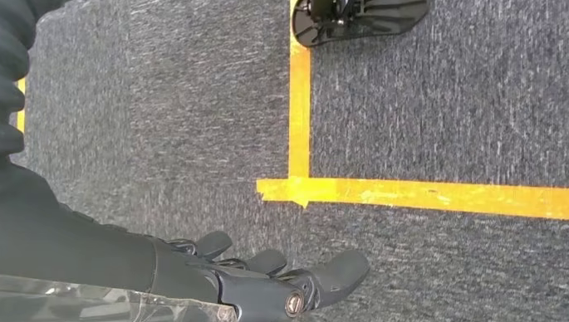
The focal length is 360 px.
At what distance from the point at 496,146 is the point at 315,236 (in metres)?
0.118

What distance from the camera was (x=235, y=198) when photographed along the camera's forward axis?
268 millimetres

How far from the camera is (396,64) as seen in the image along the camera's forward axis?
0.722 feet

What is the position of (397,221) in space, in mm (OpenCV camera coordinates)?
(68, 36, 217)

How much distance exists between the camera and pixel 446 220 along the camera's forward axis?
8.09 inches

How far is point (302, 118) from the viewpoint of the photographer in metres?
0.246

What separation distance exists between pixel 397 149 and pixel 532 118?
69 mm

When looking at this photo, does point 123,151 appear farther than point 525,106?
Yes

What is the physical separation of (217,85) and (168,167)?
81 mm

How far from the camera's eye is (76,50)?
0.351 metres

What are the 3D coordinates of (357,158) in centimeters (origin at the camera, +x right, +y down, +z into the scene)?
(4.6, -0.1, 23.0)

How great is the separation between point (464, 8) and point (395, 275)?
158 mm

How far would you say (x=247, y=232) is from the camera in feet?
0.862

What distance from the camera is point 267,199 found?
10.07 inches

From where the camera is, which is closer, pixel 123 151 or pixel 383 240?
pixel 383 240

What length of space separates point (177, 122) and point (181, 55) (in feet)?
0.182

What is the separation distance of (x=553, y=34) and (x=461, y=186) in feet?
0.289

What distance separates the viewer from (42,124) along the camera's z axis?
37.6cm

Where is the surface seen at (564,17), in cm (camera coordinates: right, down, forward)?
(13.9, -7.1, 18.5)

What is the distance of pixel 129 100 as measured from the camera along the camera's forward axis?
0.318m
